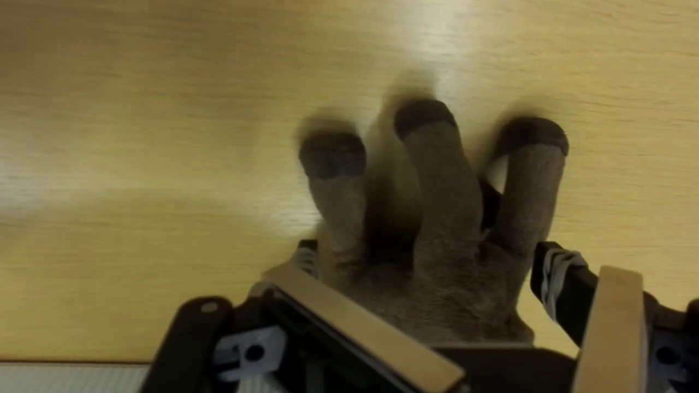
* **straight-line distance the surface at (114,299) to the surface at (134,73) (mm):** 147
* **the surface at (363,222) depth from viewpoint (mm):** 210
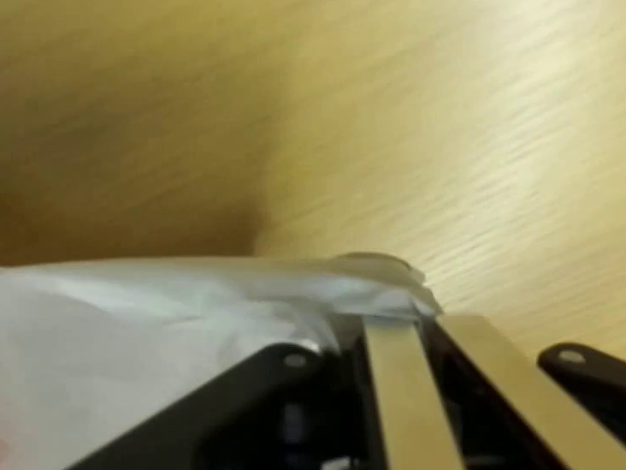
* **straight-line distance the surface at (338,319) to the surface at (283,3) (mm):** 106
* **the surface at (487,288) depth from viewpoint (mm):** 252
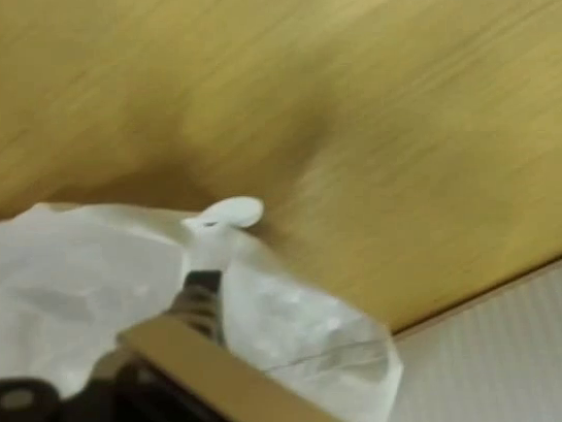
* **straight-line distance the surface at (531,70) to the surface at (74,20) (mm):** 135
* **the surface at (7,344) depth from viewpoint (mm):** 289
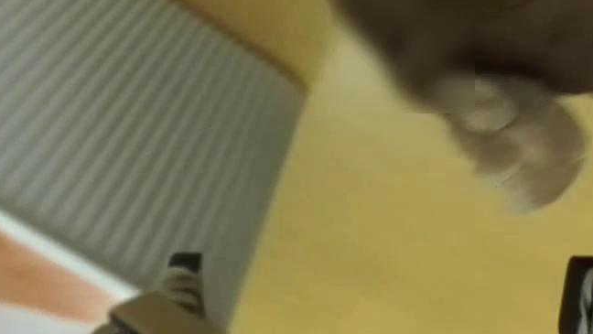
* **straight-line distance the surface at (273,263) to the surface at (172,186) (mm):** 198
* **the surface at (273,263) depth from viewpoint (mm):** 430
